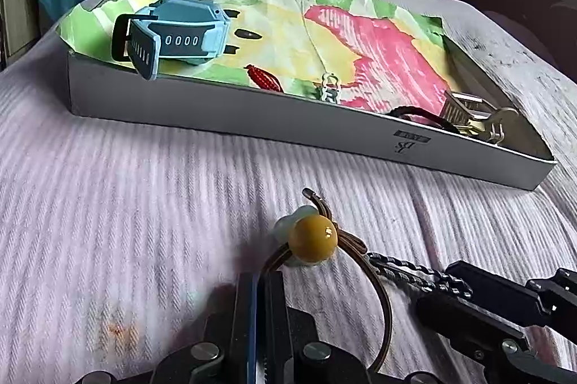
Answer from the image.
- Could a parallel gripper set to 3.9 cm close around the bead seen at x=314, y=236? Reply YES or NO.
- YES
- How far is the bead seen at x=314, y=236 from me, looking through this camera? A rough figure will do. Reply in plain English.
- From the viewpoint of this photo, the bead seen at x=314, y=236 is 12 cm away.
